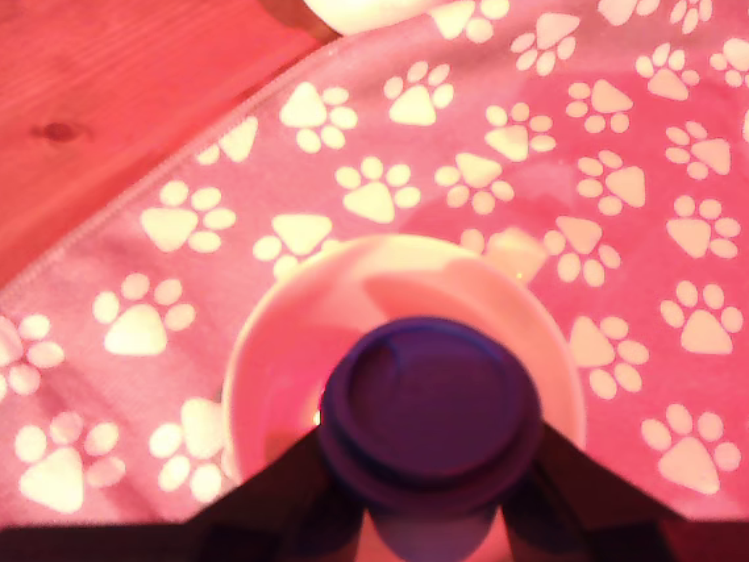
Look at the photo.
Operator: Checking: how far is the coffee cup from my camera right now?
Robot: 14.1 cm
Operator: how wide would u say the coffee capsule is
Robot: 3.0 cm
Operator: Range to the coffee capsule?
Robot: 8.5 cm
